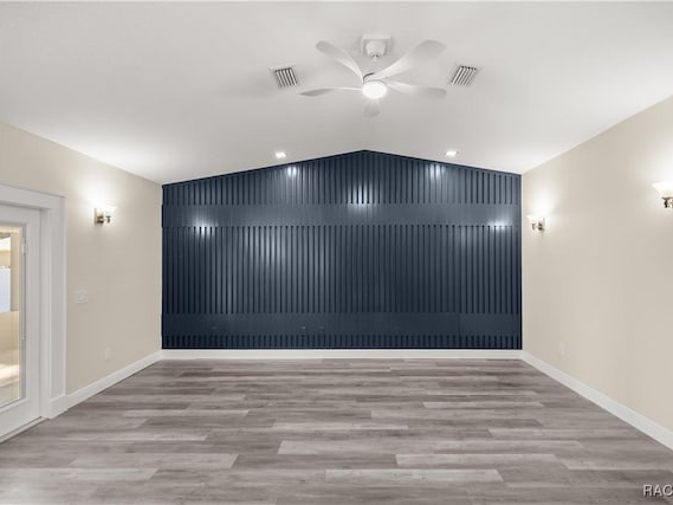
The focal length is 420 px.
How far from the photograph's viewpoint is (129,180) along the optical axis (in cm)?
553

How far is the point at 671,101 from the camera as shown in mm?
3193

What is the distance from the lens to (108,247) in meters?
5.03

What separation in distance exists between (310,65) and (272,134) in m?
1.71

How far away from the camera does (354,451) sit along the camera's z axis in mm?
3228

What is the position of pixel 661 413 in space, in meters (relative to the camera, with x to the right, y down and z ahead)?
(2.60, 1.29, 3.25)

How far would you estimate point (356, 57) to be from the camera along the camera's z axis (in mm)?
3151

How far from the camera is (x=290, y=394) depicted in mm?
4597

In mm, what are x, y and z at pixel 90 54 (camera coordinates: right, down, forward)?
(-1560, -1256, 2729)

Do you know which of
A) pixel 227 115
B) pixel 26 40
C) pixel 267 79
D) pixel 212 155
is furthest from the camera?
pixel 212 155

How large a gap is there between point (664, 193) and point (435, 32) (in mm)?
2133

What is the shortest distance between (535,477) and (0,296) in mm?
4451

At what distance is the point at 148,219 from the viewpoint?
601 cm

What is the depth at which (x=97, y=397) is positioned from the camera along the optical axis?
458 centimetres

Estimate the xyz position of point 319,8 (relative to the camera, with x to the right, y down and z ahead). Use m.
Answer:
(-0.10, -1.48, 2.56)

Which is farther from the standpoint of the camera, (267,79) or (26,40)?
(267,79)

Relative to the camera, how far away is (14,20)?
2329 millimetres

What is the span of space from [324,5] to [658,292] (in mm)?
3329

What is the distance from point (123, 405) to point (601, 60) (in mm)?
5152

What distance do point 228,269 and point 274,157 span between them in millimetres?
1786

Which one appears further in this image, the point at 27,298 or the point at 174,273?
the point at 174,273

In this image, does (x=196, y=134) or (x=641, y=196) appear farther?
(x=196, y=134)

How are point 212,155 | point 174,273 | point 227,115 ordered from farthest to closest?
1. point 174,273
2. point 212,155
3. point 227,115
